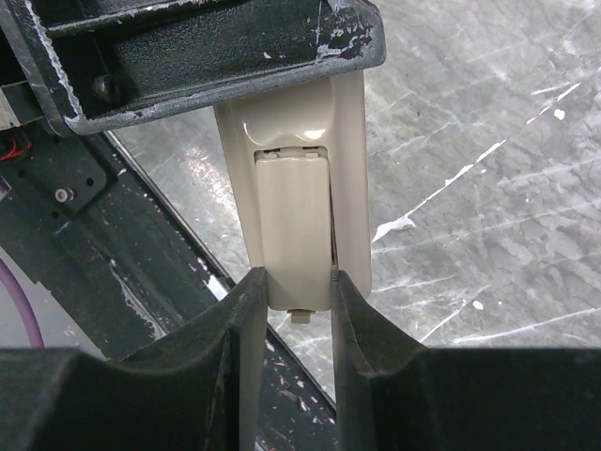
closer to viewer the spot at [588, 316] vs the spot at [352, 257] = The spot at [352, 257].
the spot at [322, 198] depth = 133 mm.
range delta the spot at [115, 136] minus the spot at [228, 72] = 206 mm.
camera range to the spot at [505, 325] = 292 mm.
the spot at [521, 33] distance from lens = 262 mm.
